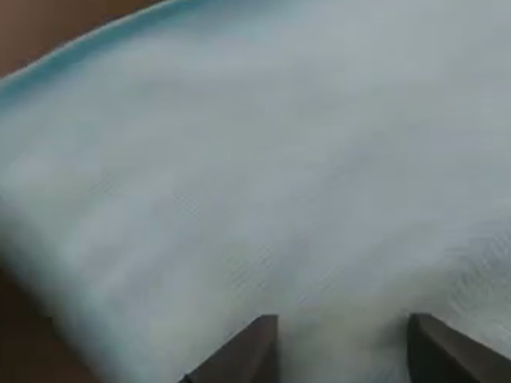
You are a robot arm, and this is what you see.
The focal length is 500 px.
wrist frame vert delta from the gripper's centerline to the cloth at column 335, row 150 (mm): up: 35
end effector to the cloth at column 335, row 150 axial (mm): 41
